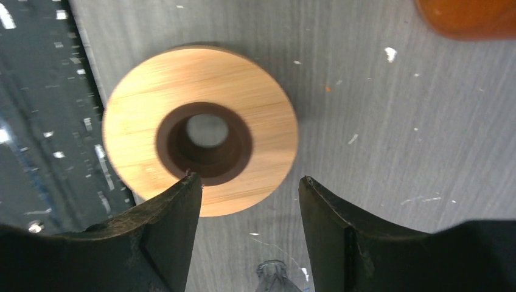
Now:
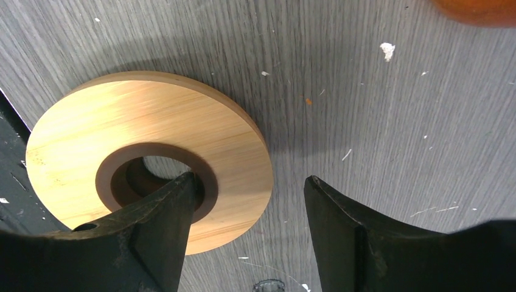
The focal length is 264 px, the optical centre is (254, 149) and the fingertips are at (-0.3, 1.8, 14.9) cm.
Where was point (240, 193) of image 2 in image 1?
[269, 157]
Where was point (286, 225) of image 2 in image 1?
[296, 203]
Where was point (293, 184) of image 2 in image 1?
[307, 160]
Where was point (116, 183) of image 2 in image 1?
[170, 138]
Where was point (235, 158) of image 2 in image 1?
[270, 123]
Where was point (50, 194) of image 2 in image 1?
[117, 141]
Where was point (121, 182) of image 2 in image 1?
[172, 138]
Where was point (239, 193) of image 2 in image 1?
[268, 157]
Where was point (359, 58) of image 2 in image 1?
[369, 57]
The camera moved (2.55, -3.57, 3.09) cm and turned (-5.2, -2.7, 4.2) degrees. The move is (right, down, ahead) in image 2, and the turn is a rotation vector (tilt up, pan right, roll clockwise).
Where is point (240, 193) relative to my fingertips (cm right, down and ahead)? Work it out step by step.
Match in image 1: (269, 157)
Lens distortion: small
Corrected for the turn = (269, 157) rotated by (5.2, 2.7, -4.2) degrees = (281, 131)
Disparity in y = 131 − 193 = -62 px
Pixels from centre = 131 − 149 = -18 px
Depth = (focal length × move down − pixels from centre × move ahead) / disparity = (264 × (-3.57) − (-18) × 3.09) / (-62) = (-942.48 − (-55.62)) / (-62) = -886.86 / (-62) = 14.3 cm
Right of the camera = (x − centre x) × depth / focal length = (240 − 254) × 14.3 / 264 = -0.8 cm
Down from the camera = (y − centre y) × depth / focal length = (193 − 149) × 14.3 / 264 = 2.4 cm
From the fingertips = (right, down, depth) − fingertips = (-0.8, 2.4, 14.3) − (-0.3, 1.8, 14.9) = (-0.5, 0.6, -0.6) cm
Between the fingers? yes
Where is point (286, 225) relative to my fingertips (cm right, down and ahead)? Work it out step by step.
Match in image 1: (296, 203)
Lens distortion: small
Corrected for the turn = (296, 203) rotated by (5.2, 2.7, -4.2) degrees = (311, 175)
Disparity in y = 175 − 225 = -50 px
Pixels from centre = 175 − 149 = 26 px
Depth = (focal length × move down − pixels from centre × move ahead) / disparity = (264 × (-3.57) − 26 × 3.09) / (-50) = (-942.48 − 80.34) / (-50) = -1022.82 / (-50) = 20.5 cm
Right of the camera = (x − centre x) × depth / focal length = (286 − 254) × 20.5 / 264 = 2.5 cm
Down from the camera = (y − centre y) × depth / focal length = (225 − 149) × 20.5 / 264 = 5.9 cm
From the fingertips = (right, down, depth) − fingertips = (2.5, 5.9, 20.5) − (-0.3, 1.8, 14.9) = (2.8, 4.1, 5.6) cm
Between the fingers? no
